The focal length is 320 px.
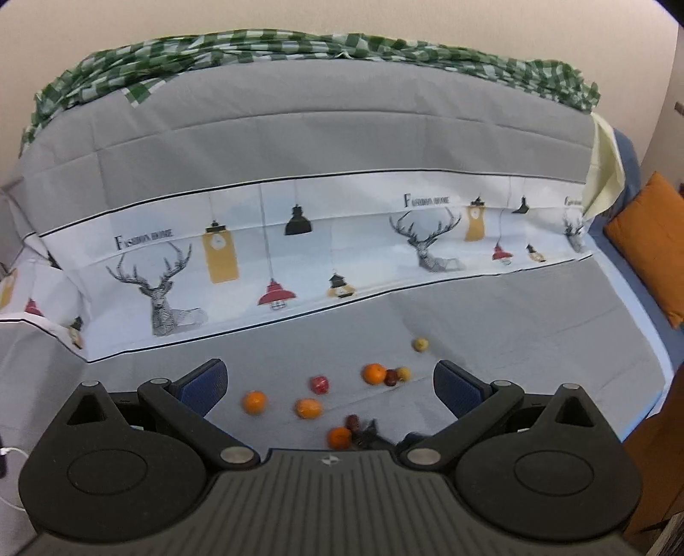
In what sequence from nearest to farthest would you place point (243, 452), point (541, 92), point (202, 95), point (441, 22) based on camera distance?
point (243, 452) → point (202, 95) → point (441, 22) → point (541, 92)

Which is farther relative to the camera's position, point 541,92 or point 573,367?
point 541,92

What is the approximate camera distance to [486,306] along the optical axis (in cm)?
67.9

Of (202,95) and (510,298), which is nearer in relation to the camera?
(202,95)

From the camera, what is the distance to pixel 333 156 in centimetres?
58.3

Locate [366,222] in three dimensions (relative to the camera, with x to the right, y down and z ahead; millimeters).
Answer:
(73, -137, 681)

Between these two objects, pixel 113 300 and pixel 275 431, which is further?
pixel 113 300

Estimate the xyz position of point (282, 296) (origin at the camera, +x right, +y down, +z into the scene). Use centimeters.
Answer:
(-10.7, 2.2, 67.0)

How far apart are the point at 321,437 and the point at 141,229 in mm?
518

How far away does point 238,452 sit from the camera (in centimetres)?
6.1

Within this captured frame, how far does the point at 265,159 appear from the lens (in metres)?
0.551

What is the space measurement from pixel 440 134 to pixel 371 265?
33.8 centimetres

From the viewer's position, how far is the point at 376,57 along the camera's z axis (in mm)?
534

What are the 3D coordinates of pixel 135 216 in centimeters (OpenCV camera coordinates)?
(-38.9, -13.7, 53.0)

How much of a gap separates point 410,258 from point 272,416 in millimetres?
480

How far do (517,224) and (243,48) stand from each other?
2.708 feet

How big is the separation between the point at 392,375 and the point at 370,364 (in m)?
0.049

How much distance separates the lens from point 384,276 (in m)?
0.719

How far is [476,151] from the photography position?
642 mm

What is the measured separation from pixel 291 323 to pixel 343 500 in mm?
591

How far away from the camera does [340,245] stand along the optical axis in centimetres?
69.5

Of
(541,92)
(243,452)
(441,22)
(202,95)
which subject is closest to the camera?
(243,452)

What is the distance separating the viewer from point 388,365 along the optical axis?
1.905 feet
